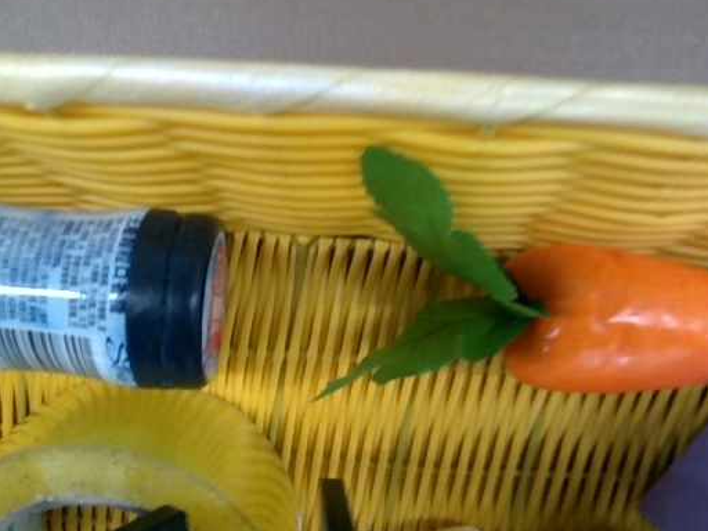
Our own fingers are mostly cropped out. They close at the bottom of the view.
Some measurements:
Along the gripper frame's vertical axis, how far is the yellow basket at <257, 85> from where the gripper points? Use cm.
Viewed through the wrist-mounted camera, the yellow basket at <257, 85> is displaced vertically from the gripper's boresight by 11.0 centimeters up.
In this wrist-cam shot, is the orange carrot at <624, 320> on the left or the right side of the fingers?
For alignment with the orange carrot at <624, 320>, the direction of travel is right.
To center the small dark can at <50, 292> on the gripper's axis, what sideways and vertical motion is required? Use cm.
The planar move that aligns the end effector with the small dark can at <50, 292> is 4.6 centimeters to the left and 6.9 centimeters up.
